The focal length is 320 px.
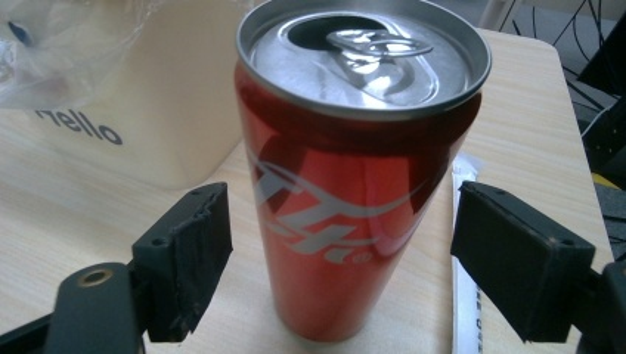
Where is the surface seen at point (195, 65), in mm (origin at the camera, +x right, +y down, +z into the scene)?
(-64, -61, 175)

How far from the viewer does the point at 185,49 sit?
163mm

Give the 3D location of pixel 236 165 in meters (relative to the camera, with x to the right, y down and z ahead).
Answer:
(-0.056, -0.008, 0.240)

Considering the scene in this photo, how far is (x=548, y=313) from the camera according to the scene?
0.224 ft

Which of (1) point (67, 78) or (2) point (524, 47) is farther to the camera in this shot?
(2) point (524, 47)

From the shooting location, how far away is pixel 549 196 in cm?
23.3

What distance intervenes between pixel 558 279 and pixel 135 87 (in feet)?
0.58

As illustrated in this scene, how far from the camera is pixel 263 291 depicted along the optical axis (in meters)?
0.18

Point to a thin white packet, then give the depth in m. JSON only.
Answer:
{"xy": [467, 294], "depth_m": 0.174}

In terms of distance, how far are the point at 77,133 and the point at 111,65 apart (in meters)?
0.10

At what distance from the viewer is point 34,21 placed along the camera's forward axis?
13.3 centimetres

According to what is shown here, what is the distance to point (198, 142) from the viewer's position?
8.12 inches

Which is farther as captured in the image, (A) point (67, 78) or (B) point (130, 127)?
(B) point (130, 127)

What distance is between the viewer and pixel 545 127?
285 mm

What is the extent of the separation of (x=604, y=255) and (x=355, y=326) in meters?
0.17

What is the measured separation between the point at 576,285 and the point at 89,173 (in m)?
0.27

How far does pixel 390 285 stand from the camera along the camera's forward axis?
18.6cm

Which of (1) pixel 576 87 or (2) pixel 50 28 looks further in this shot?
(1) pixel 576 87

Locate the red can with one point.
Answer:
(358, 183)
